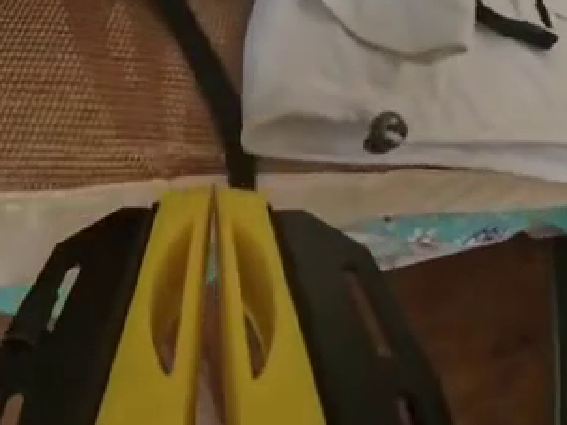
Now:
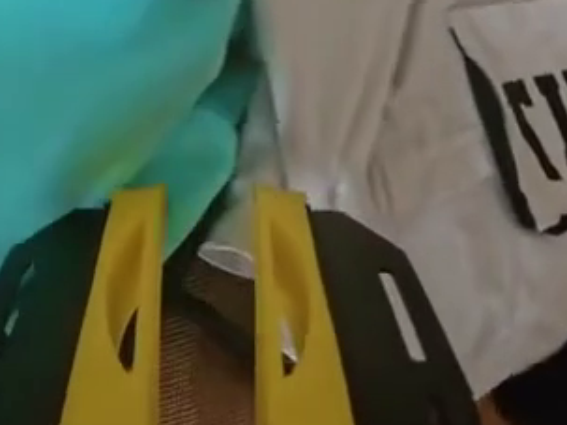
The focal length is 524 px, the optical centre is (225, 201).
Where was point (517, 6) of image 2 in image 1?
out of view
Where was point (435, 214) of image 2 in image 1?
out of view
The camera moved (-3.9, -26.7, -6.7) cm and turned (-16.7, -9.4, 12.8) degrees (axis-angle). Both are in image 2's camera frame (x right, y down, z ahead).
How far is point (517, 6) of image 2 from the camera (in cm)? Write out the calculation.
In image 1: out of view, so can't triangulate
Estimated depth ≈ 30.8 cm
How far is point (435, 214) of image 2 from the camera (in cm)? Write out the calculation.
In image 1: out of view, so can't triangulate
Estimated depth ≈ 29.7 cm
